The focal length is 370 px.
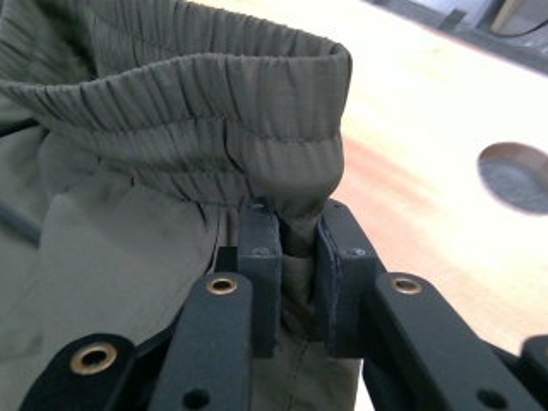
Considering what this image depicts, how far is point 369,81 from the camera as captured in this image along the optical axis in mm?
248

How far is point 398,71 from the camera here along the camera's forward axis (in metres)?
0.253

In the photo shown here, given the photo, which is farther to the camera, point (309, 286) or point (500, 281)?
point (500, 281)

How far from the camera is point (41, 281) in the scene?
0.167 meters

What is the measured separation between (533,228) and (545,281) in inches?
1.11

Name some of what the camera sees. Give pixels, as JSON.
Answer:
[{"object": "elastic band", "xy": [182, 95]}]

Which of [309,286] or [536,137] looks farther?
[536,137]

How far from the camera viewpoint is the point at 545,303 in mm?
172

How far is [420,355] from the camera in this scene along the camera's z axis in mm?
55

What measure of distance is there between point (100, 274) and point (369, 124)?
0.172 meters

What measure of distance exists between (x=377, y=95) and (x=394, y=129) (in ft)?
0.098

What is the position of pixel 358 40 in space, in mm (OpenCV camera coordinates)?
(61, -120, 271)

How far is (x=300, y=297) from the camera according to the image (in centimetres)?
10.1

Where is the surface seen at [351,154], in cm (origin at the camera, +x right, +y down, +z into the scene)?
(4.5, -2.9, 21.7)

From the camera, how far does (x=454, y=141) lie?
221 mm

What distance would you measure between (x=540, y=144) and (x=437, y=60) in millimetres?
86

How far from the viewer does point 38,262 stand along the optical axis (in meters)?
0.172

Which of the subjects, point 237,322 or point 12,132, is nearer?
point 237,322
